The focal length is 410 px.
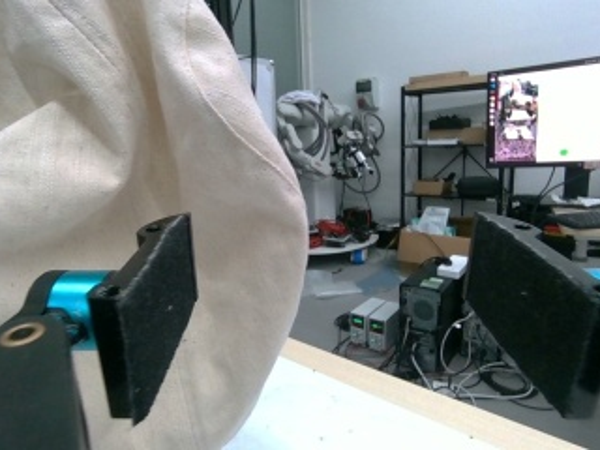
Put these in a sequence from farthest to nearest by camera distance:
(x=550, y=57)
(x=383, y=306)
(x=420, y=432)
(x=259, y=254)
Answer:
(x=550, y=57) > (x=383, y=306) > (x=420, y=432) > (x=259, y=254)

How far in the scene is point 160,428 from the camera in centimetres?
19.3

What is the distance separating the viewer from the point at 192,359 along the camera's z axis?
0.200m

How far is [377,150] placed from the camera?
11.161ft

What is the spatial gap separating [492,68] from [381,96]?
864 millimetres

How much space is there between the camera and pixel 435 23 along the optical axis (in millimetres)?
3009

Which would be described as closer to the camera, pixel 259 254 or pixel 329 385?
pixel 259 254

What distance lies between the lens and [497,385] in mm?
1541

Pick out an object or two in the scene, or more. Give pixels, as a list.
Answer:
- cap (79,160)

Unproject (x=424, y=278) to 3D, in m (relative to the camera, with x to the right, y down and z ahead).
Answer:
(0.503, 0.216, 1.663)

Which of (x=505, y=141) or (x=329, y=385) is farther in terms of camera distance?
(x=505, y=141)

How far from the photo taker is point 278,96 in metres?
3.524

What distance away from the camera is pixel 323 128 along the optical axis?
3033mm

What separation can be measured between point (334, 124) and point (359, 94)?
18.07 inches

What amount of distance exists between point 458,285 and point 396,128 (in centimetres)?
201.6

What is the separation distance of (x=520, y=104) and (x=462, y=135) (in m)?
1.495

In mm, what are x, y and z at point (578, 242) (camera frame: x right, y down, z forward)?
(1077, 69, 1599)

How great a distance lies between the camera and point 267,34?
3.302 meters
